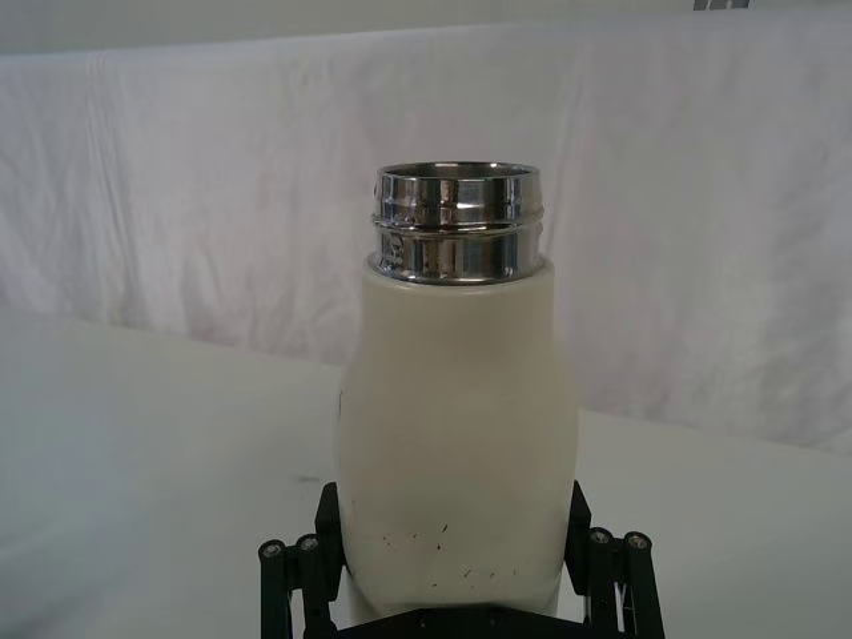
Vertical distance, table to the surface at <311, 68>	27.9 cm
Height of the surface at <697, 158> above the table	20.3 cm
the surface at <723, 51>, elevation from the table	27.8 cm
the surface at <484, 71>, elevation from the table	27.0 cm
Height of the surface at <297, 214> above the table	13.8 cm
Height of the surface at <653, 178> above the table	18.7 cm
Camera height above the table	23.9 cm
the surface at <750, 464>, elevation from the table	0.0 cm
